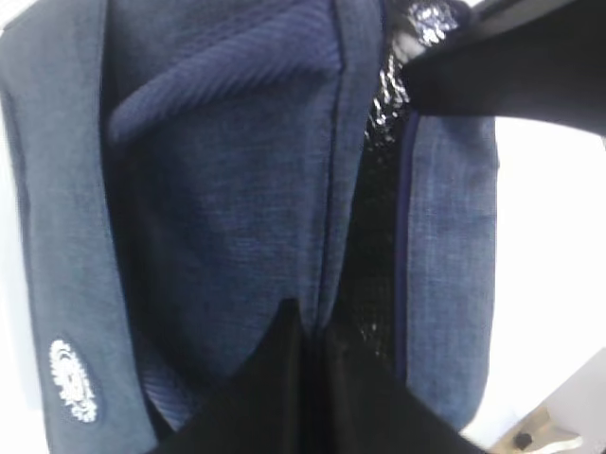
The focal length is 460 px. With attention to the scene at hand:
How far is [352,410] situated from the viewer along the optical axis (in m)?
0.071

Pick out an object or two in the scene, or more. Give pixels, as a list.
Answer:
- round white logo [73,380]

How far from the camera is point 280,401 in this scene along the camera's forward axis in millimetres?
74

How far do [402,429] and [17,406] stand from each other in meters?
0.261

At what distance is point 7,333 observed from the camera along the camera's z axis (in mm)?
254

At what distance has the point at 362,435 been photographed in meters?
0.064

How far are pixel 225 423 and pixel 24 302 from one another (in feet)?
0.791

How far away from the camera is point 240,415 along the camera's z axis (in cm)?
7.0

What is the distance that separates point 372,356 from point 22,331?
0.242m

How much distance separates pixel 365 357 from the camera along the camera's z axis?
8.8 cm

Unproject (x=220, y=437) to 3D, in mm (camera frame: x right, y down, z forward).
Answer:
(-11, 31, 64)

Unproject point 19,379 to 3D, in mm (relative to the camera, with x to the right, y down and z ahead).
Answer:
(-154, 91, 255)

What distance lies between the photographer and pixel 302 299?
108mm

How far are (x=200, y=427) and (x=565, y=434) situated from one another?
1461 mm

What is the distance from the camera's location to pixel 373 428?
66mm
